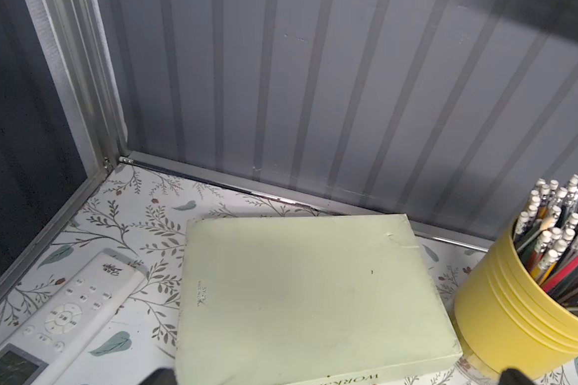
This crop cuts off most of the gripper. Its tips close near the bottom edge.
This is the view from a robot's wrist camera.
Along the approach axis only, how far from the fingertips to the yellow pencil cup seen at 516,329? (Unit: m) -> ~0.147m.
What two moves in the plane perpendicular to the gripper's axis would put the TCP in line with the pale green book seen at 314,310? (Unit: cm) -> Left: 2.1cm, then down: 15.9cm.
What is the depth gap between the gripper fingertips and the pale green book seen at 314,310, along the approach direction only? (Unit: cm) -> ~18.6cm.
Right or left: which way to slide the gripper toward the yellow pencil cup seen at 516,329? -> Right.
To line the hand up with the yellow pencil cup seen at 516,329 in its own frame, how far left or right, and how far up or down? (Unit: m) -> Right: 0.158m, then down: 0.141m.
